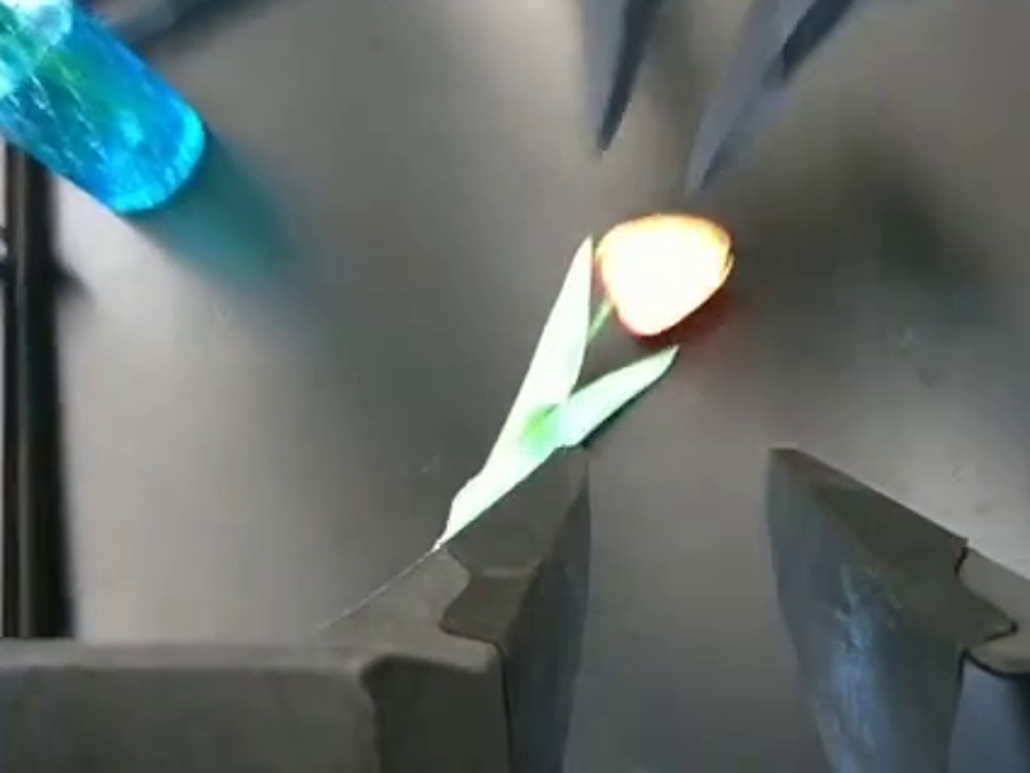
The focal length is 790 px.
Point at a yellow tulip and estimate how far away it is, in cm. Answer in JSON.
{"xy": [664, 254], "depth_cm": 24.9}
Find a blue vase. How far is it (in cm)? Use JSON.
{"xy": [44, 71], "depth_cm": 30.6}
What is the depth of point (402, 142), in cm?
34.2
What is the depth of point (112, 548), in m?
0.29
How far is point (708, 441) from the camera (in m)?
0.25
